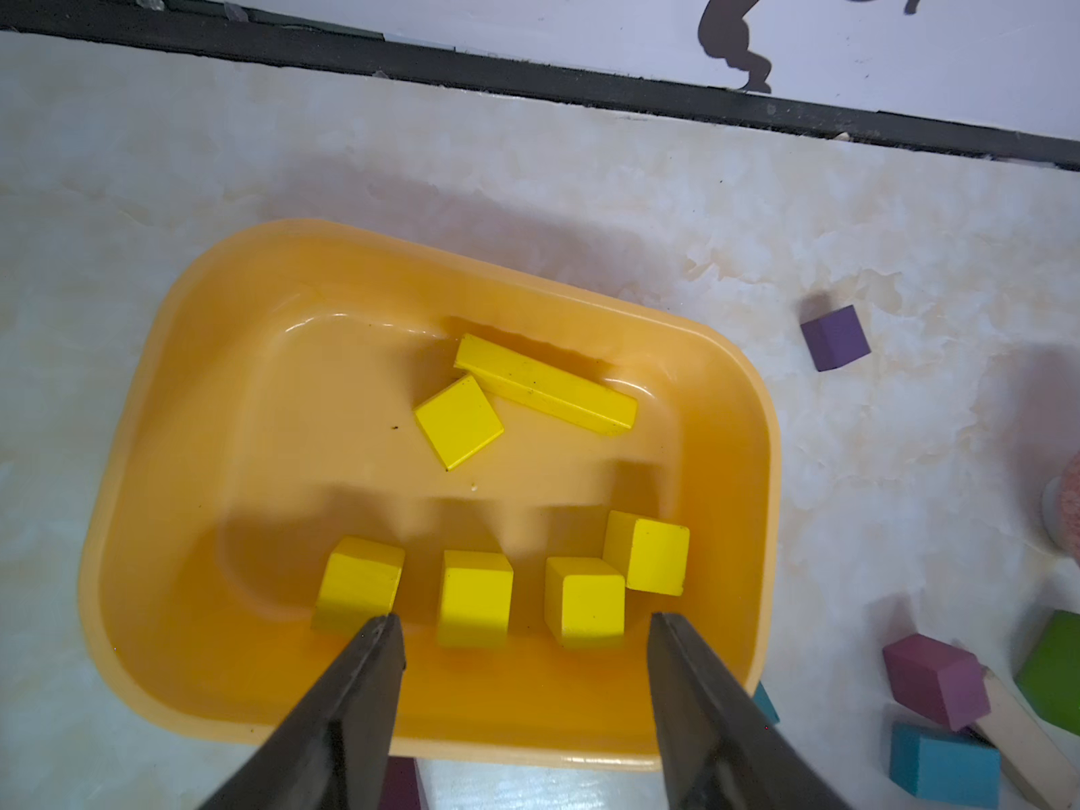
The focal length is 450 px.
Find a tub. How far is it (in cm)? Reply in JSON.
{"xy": [148, 436], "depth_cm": 15.0}
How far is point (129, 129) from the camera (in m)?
0.22
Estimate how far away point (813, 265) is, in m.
0.30
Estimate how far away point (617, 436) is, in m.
0.25
